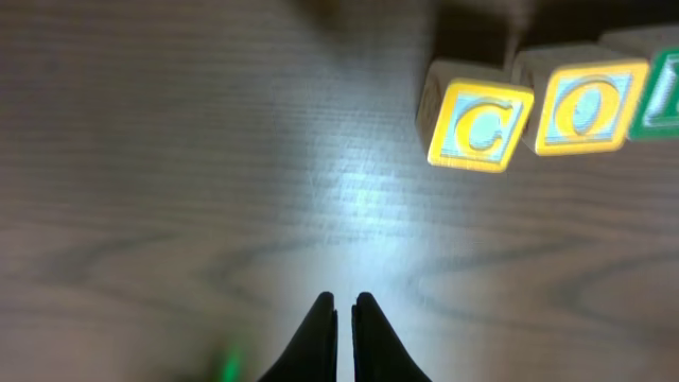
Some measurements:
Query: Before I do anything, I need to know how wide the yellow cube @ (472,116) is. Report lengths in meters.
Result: 0.037
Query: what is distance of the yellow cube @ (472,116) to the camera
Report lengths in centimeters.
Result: 11.5
